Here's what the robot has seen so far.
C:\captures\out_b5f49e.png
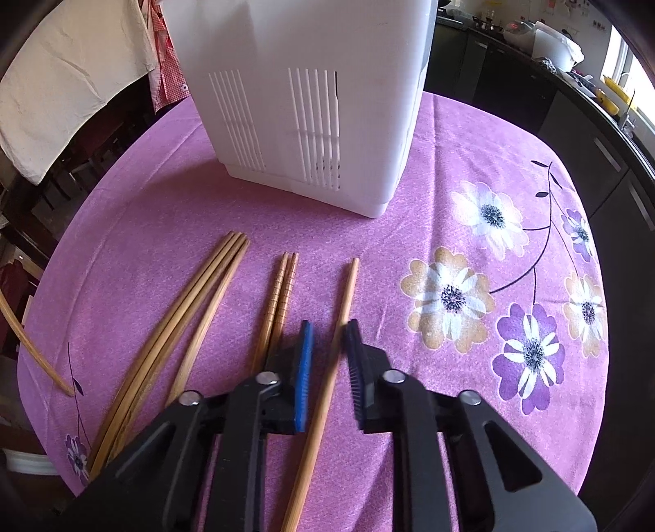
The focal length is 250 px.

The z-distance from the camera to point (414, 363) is 12.0 cm.
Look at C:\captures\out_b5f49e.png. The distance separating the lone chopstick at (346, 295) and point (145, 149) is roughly 31.7 cm.
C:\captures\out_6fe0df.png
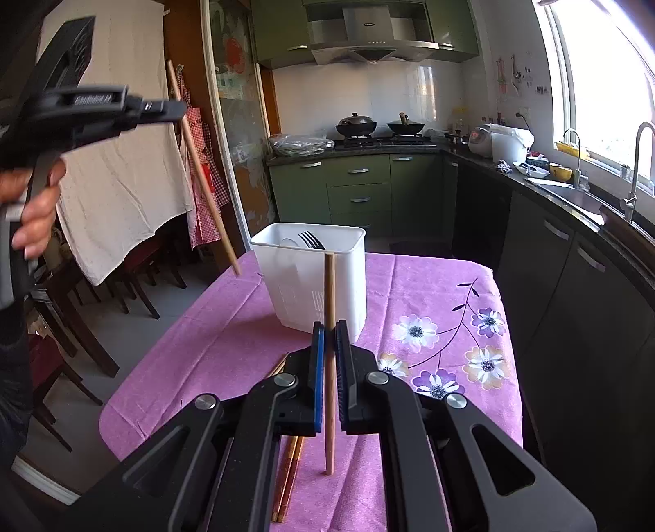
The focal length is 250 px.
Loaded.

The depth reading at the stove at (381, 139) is 175.7 cm.
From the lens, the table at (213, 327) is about 42.1 cm away.
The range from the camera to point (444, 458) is 5.4 cm.
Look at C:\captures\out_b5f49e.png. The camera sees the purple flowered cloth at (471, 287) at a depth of 13.8 cm.
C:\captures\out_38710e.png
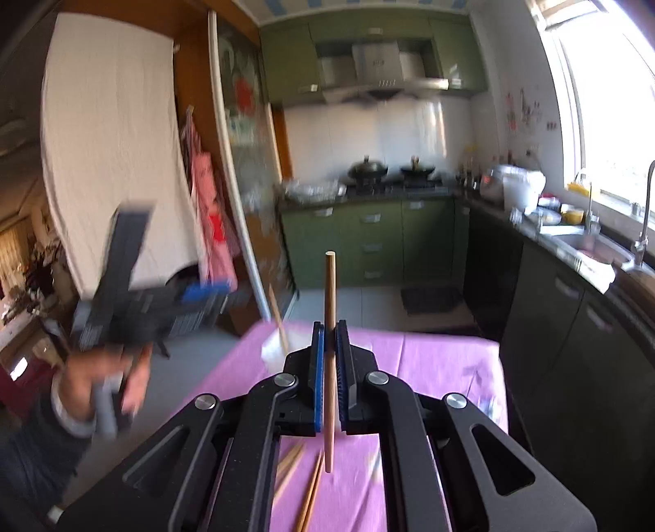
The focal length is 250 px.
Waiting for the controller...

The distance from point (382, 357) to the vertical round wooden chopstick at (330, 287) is 41.1 cm.
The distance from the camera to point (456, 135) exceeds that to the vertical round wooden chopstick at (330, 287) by 172.0 cm.
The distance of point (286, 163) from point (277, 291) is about 114.8 cm.
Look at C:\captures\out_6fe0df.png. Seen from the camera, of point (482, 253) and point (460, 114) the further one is point (460, 114).
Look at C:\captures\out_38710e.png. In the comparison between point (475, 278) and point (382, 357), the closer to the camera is point (382, 357).
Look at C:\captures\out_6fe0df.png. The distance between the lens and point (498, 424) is 20.5 cm.
